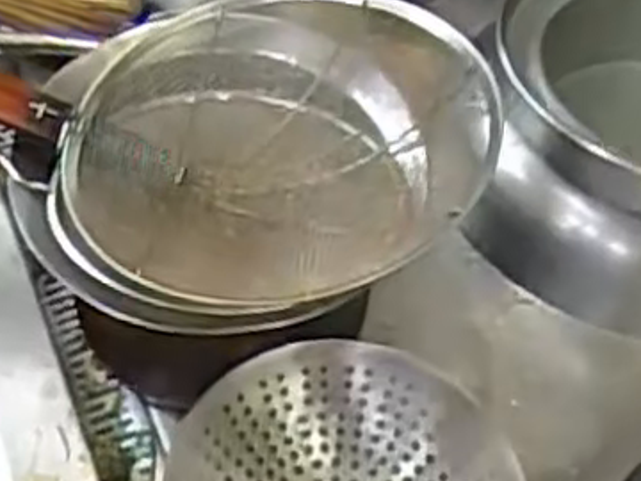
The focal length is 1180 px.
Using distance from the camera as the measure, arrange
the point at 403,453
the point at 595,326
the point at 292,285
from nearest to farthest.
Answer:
the point at 292,285
the point at 403,453
the point at 595,326

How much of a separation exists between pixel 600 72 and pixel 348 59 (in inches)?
11.01

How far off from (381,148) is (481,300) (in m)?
0.184

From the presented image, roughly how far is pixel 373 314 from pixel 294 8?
0.257 metres

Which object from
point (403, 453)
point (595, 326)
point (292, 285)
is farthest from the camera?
point (595, 326)

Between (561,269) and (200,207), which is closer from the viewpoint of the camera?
(200,207)

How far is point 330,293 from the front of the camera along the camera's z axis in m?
0.717

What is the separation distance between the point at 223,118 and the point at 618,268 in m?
0.338

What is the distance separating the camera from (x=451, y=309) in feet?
3.127

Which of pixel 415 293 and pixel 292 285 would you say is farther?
pixel 415 293

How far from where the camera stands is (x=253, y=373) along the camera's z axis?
811mm

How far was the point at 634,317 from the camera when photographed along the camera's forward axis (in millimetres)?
973

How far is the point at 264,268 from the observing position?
77.1cm

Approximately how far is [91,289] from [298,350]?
0.154 m

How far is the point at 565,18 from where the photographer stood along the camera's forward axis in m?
1.008

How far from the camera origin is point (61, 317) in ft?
3.008

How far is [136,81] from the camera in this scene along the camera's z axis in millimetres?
859

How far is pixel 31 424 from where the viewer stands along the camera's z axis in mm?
836

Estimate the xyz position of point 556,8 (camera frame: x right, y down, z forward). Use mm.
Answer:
(197, -194, 984)

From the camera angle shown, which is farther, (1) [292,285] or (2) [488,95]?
(2) [488,95]

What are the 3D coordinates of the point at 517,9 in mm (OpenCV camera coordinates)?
(157, -185, 941)

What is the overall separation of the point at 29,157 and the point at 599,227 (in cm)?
44.4

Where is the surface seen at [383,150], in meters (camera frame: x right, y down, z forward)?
(0.044, -0.064, 0.831)
